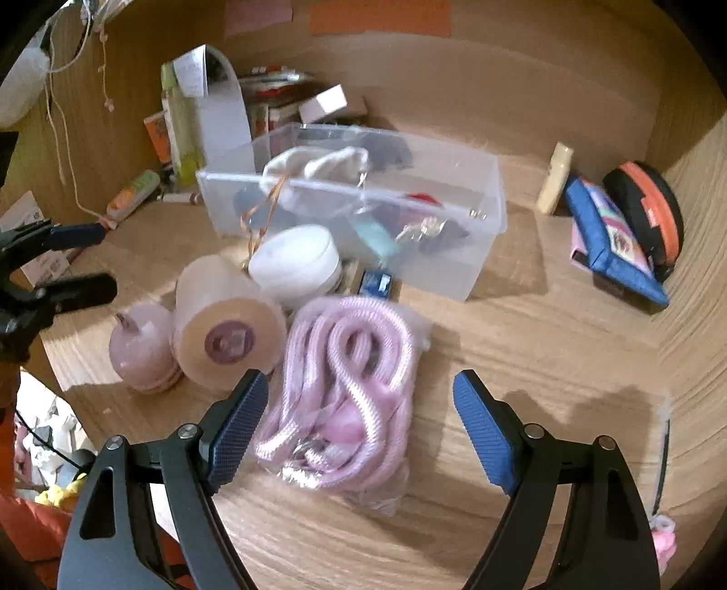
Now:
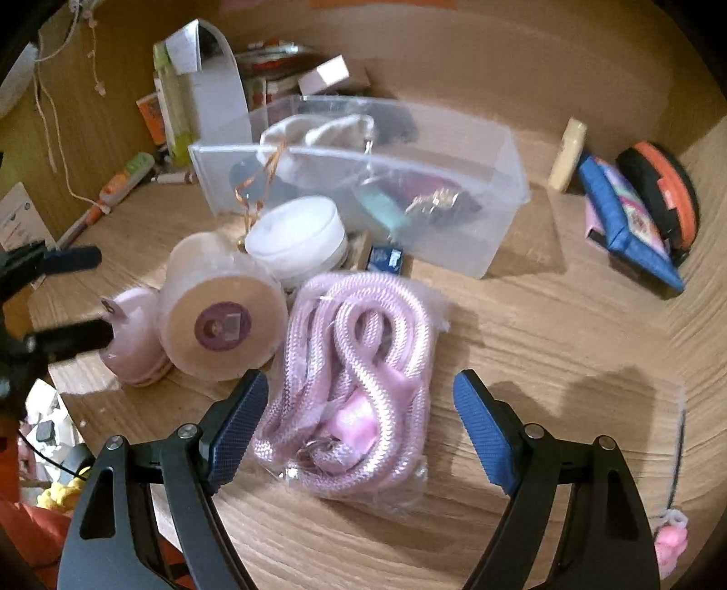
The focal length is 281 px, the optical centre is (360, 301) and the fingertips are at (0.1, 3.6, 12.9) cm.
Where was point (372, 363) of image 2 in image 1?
[361, 377]
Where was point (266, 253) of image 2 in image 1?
[268, 278]
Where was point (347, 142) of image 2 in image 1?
[342, 173]
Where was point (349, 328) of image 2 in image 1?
[340, 346]
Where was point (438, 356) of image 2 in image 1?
[421, 372]
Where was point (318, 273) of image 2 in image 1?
[315, 297]
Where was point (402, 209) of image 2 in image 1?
[392, 237]
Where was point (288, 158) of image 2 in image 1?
[288, 189]
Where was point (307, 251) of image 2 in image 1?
[305, 276]
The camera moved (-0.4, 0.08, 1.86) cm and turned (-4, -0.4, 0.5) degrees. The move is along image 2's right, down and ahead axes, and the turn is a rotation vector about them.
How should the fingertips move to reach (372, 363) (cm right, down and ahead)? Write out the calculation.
Match in image 1: (361, 377)
Lens distortion: small
Corrected for the turn = (361, 377) rotated by (4, 0.4, -0.5) degrees = (363, 356)
Parallax in x = 363 - 372 = -9 px, too small to triangulate
Estimated depth ~ 12.6 cm
Right of the camera = (x - centre x) * depth / focal length = (372 - 360) * 12.6 / 281 = 0.5 cm
Down from the camera = (y - centre y) * depth / focal length = (363 - 301) * 12.6 / 281 = 2.8 cm
From the fingertips = (right, down, depth) - fingertips = (0.5, 2.8, 12.6) - (0.1, 3.6, 12.9) = (0.4, -0.8, -0.3) cm
Between the fingers? yes
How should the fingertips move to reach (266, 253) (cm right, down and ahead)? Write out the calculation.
Match in image 1: (268, 278)
Lens distortion: small
Corrected for the turn = (268, 278) rotated by (4, 0.4, -0.5) degrees = (269, 259)
Parallax in y = 259 - 253 = 6 px, too small to triangulate
Estimated depth ~ 15.5 cm
Right of the camera ~ -5.4 cm
Down from the camera ~ -2.8 cm
From the fingertips = (right, down, depth) - fingertips = (-5.4, -2.8, 15.5) - (0.1, 3.6, 12.9) = (-5.5, -6.4, 2.6) cm
Between the fingers? no
